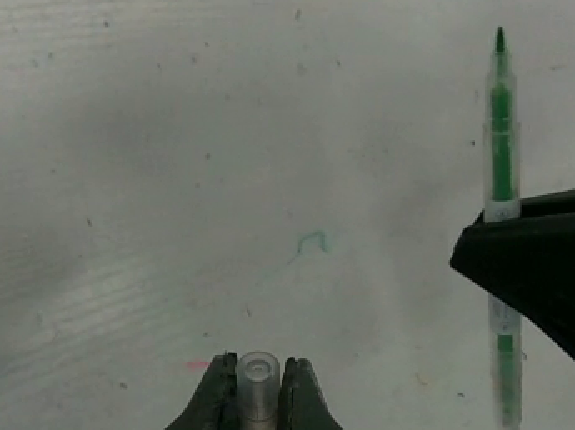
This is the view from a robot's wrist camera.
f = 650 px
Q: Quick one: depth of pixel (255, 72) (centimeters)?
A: The range from the camera to pixel (255, 72) is 22.4 cm.
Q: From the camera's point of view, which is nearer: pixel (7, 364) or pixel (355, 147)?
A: Of pixel (7, 364) and pixel (355, 147), the one in front from the camera's view is pixel (7, 364).
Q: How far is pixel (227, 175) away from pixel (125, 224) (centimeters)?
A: A straight line from pixel (227, 175) to pixel (125, 224) would be 3.8 cm long.
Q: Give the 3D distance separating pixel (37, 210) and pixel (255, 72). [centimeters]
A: The segment joining pixel (37, 210) and pixel (255, 72) has a length of 8.5 cm.
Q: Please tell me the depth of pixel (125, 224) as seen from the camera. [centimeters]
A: The z-distance from the camera to pixel (125, 224) is 20.3 cm.
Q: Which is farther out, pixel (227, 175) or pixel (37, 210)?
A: For pixel (227, 175) versus pixel (37, 210), the deeper object is pixel (227, 175).
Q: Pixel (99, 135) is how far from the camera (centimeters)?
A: Measured from the camera, pixel (99, 135) is 19.5 cm away.
